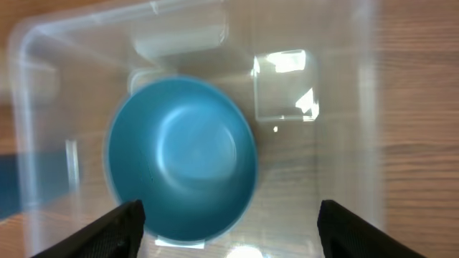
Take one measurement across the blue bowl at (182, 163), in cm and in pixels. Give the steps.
Actual size ≈ 16.0 cm
Opposite edges: (128, 99), (238, 218)
Apparent size = √((238 - 128)² + (218 - 99)²) = 162 px
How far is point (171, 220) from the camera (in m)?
0.253
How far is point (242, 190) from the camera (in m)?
0.248
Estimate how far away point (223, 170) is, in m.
0.278
